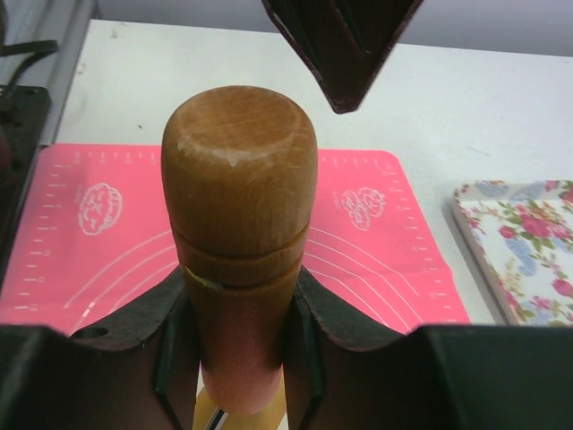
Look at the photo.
Input: Now find how far the surface at x=151, y=126 is from the surface at x=127, y=327. Answer in centimetres.
Output: Roughly 28.7 cm in a straight line.
Input: Where along the depth axis is the surface at x=72, y=396, counting from the camera (centimetres)?
Output: The surface at x=72, y=396 sits about 4.3 cm away.
Input: What's the distance from my viewpoint to the surface at x=151, y=126 (centimetres)?
Output: The depth is 32.9 cm.
Input: What's the 3D distance the surface at x=549, y=67 to the surface at x=568, y=179 (centimetres)?
Output: The distance is about 22.3 cm.
Input: Let me check the distance from the surface at x=72, y=396 to the surface at x=259, y=371. Answer in centimetres.
Output: Somewhere around 7.5 cm.
